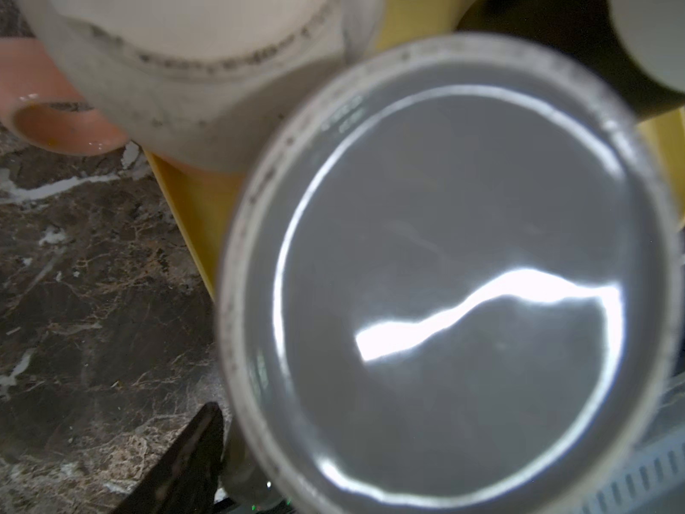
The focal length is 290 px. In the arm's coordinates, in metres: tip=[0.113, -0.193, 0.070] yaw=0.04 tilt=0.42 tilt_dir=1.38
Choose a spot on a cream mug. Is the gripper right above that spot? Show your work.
Cream mug: pixel (192, 76)
Where the gripper would land: (295, 349)
Error right in the image ≈ -0.026 m
Error up in the image ≈ 0.085 m
Image right, in the arm's axes = (cos(yaw), sin(yaw)) = (cos(0.04), sin(0.04)) = (0.999, 0.040)
Image up, in the arm's axes = (-sin(yaw), cos(yaw)) = (-0.040, 0.999)
Move = error right × image right + error up × image up = -0.026 × (0.999, 0.040) + 0.085 × (-0.040, 0.999) = (-0.029, 0.084) m
New position = tip + move = (0.113, -0.193) + (-0.029, 0.084) = (0.084, -0.109) m
Distance to move = √((-0.029)² + 0.084²) = 0.089 m
Lined up (within 0.02 m)? 0.089 ≥ 0.02, so no
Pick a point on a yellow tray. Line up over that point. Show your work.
Yellow tray: pixel (206, 209)
Where the gripper would land: (295, 349)
Error right in the image ≈ -0.045 m
Error up in the image ≈ 0.071 m
Image right, in the arm's axes = (cos(yaw), sin(yaw)) = (cos(0.04), sin(0.04)) = (0.999, 0.040)
Image up, in the arm's axes = (-sin(yaw), cos(yaw)) = (-0.040, 0.999)
Move = error right × image right + error up × image up = -0.045 × (0.999, 0.040) + 0.071 × (-0.040, 0.999) = (-0.048, 0.069) m
New position = tip + move = (0.113, -0.193) + (-0.048, 0.069) = (0.065, -0.124) m
Distance to move = √((-0.048)² + 0.069²) = 0.084 m
Already lined up (within 0.02 m)? 0.084 ≥ 0.02, so no
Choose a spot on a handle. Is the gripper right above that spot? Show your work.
Handle: pixel (21, 81)
Where the gripper would land: (295, 349)
Error right in the image ≈ -0.085 m
Error up in the image ≈ 0.100 m
Image right, in the arm's axes = (cos(yaw), sin(yaw)) = (cos(0.04), sin(0.04)) = (0.999, 0.040)
Image up, in the arm's axes = (-sin(yaw), cos(yaw)) = (-0.040, 0.999)
Move = error right × image right + error up × image up = -0.085 × (0.999, 0.040) + 0.100 × (-0.040, 0.999) = (-0.089, 0.097) m
New position = tip + move = (0.113, -0.193) + (-0.089, 0.097) = (0.024, -0.096) m
Distance to move = √((-0.089)² + 0.097²) = 0.132 m
Lined up (within 0.02 m)? 0.132 ≥ 0.02, so no
